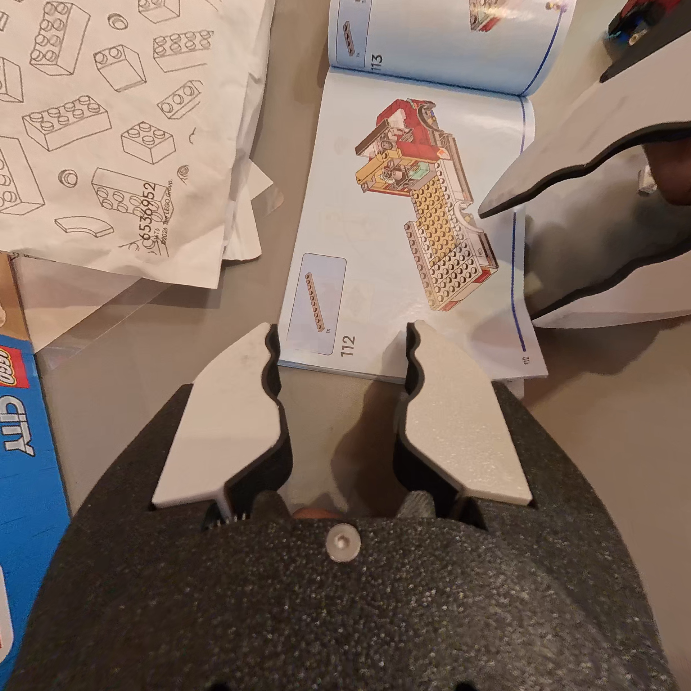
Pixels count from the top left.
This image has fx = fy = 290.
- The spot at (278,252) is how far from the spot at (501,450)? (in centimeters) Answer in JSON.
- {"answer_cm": 14.0}
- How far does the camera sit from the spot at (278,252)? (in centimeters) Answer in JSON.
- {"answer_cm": 16.0}
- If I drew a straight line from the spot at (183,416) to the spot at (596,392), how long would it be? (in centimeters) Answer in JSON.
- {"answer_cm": 18.9}
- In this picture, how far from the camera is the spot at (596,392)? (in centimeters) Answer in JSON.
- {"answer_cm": 15.1}
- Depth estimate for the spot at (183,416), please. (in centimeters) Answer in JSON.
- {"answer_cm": 7.9}
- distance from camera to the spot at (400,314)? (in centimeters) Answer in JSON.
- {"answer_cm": 15.3}
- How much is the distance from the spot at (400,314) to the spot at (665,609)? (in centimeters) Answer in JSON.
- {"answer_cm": 17.9}
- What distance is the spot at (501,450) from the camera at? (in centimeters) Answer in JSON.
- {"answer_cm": 7.0}
